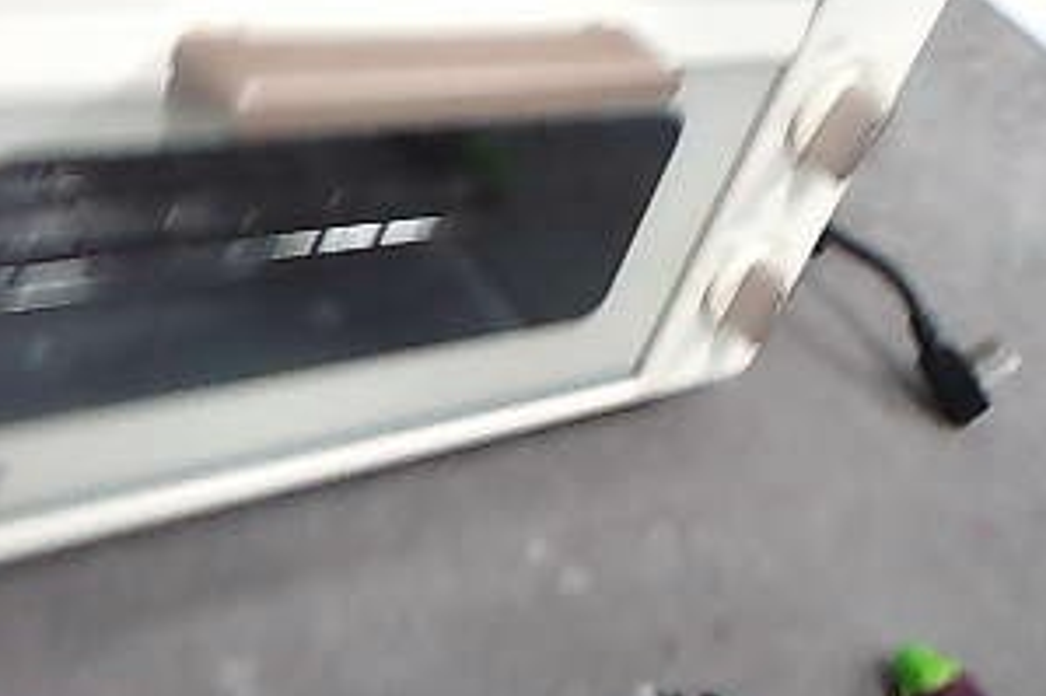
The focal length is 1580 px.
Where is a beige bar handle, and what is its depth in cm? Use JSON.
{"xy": [281, 85], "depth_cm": 34.8}
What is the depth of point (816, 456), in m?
0.658
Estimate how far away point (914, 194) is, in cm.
87.2
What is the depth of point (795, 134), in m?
0.530
